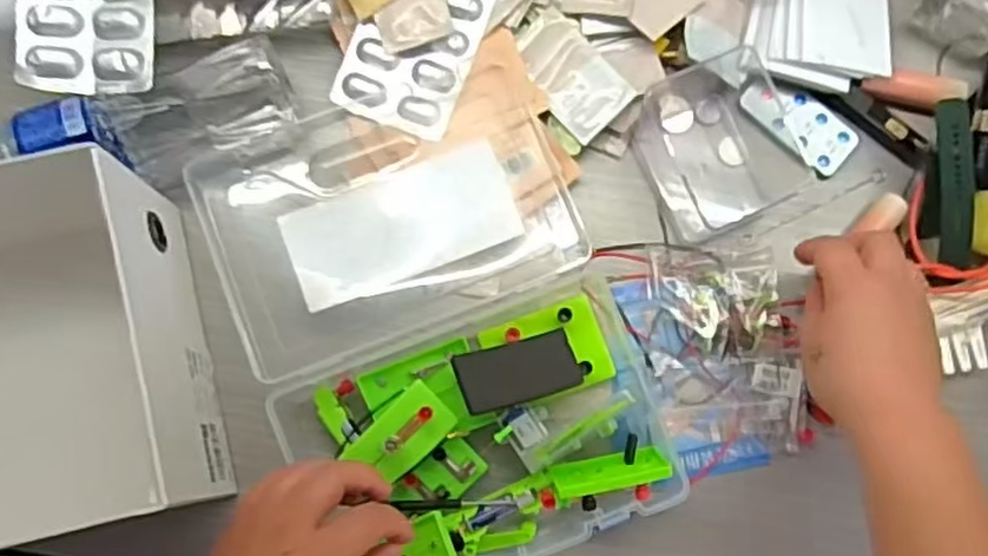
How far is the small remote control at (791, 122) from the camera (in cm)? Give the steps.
Edge pixels: (748, 84), (845, 164)
Real size parallel to the image plane ≈ 8.9 cm
Size in pixels = sqrt((845 - 748)^2 + (164 - 84)^2) = 126 px
Focal length ≈ 780 px
Depth = focal length * real size / size in pixels = 780 * 8.9 / 126 = 55.1 cm
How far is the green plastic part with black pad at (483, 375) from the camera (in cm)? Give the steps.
Edge pixels: (324, 432), (602, 332)
Real size parallel to the image plane ≈ 19.2 cm
Size in pixels = sqrt((602 - 324)^2 + (432 - 332)^2) = 295 px
Depth = focal length * real size / size in pixels = 780 * 19.2 / 295 = 50.8 cm
